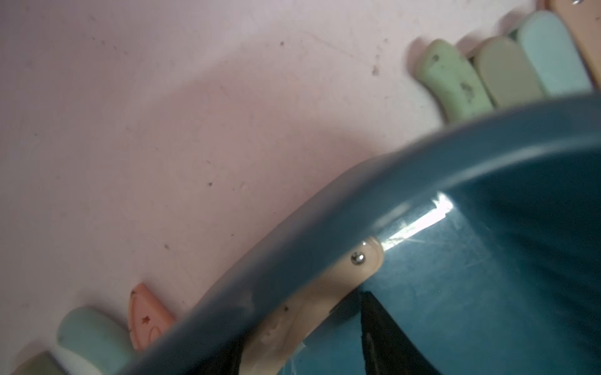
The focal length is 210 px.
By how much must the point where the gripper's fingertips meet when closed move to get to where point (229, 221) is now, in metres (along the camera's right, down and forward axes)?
(-0.035, -0.033, 0.008)

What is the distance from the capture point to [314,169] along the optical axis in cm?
10.2

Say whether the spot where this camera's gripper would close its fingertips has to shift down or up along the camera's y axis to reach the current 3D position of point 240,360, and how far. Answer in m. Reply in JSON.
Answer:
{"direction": "down", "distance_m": 0.017}

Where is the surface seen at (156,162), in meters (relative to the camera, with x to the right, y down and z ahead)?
(-0.067, -0.010, 0.098)

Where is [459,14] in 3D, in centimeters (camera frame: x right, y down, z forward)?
(7.6, -7.6, 10.0)

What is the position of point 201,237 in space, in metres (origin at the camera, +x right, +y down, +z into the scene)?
(-0.049, 0.024, 0.103)

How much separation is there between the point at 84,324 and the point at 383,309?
0.456ft

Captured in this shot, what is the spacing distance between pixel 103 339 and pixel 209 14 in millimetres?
152

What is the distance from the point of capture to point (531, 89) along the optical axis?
96 millimetres

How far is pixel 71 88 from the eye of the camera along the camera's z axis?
93 millimetres

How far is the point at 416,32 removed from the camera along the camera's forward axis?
0.099 m

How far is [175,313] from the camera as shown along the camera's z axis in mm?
105

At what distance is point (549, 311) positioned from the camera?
10.7 cm

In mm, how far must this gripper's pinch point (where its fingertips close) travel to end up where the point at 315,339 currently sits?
26

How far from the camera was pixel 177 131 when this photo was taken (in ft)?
0.320

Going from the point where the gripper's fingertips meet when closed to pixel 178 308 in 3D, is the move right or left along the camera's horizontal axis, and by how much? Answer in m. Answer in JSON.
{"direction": "left", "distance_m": 0.061}

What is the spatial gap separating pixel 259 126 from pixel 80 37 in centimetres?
8.5

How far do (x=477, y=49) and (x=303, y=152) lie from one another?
9.1 cm

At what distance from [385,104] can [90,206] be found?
147 millimetres

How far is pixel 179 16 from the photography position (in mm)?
93

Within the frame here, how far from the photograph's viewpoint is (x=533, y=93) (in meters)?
0.096
